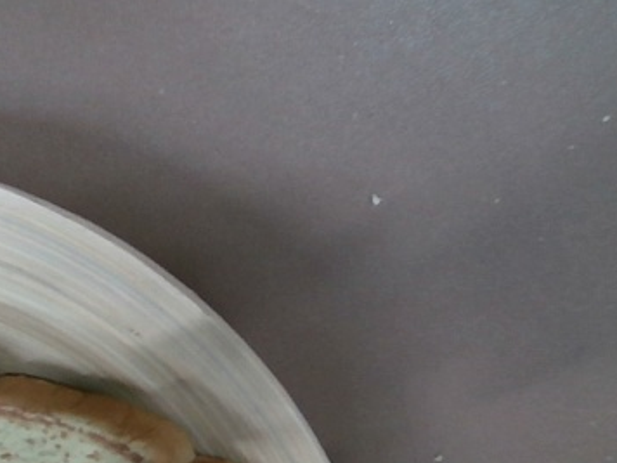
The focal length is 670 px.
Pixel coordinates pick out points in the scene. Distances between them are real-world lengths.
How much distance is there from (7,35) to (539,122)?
0.156 m

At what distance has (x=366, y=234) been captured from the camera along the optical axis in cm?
20.5

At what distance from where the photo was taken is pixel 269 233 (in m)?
0.203

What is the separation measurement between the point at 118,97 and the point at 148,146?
1.6cm

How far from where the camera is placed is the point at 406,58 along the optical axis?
198mm

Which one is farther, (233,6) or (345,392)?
(345,392)

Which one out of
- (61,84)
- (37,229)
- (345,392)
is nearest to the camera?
(37,229)

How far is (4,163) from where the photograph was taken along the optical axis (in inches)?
7.68

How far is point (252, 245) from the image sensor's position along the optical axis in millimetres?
204

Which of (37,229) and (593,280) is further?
(593,280)

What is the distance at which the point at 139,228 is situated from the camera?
20.1 cm

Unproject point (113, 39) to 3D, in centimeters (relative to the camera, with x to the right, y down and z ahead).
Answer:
(-5.6, -5.5, 19.1)

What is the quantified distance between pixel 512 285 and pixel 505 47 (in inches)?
2.74

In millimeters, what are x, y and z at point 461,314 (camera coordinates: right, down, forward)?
(47, 26, 211)

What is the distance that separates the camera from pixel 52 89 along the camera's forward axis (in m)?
0.192

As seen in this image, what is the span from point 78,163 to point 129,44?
0.038 metres

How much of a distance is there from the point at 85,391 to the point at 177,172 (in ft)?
0.225

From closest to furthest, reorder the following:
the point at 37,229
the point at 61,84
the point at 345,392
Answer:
the point at 37,229, the point at 61,84, the point at 345,392

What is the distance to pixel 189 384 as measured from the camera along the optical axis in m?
0.168

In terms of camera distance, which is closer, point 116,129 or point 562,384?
point 116,129

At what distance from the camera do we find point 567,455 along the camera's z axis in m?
0.220

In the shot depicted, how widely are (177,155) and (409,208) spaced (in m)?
0.071

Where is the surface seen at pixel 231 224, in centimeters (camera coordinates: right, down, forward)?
(-2.4, -0.2, 20.2)
